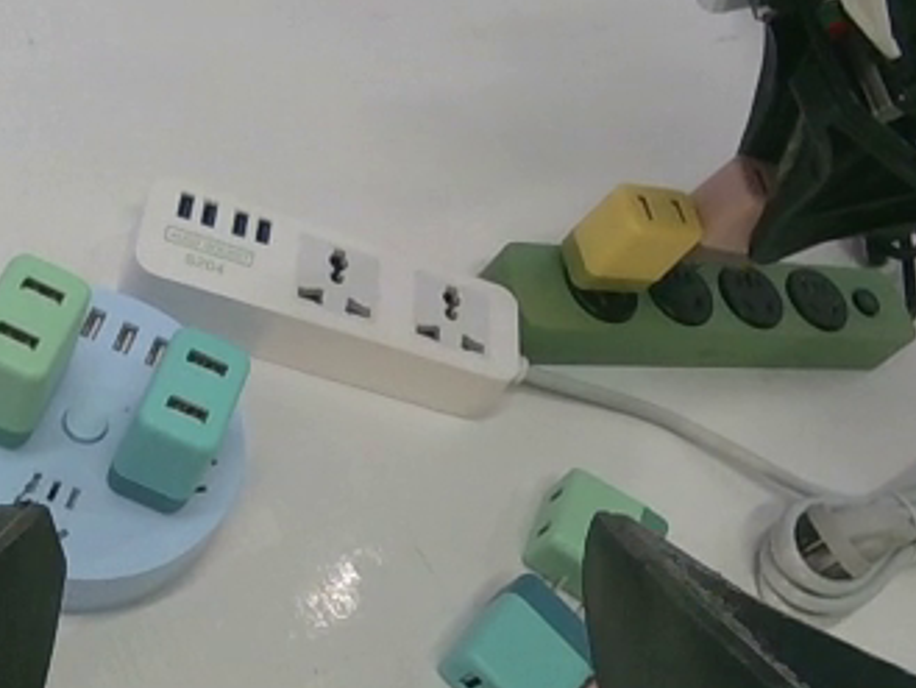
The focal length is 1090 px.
So how far away from us is the yellow plug near (638,229) in this picture?
~0.44 m

Check whether the width of the yellow plug near (638,229) is under 0.04 m.
No

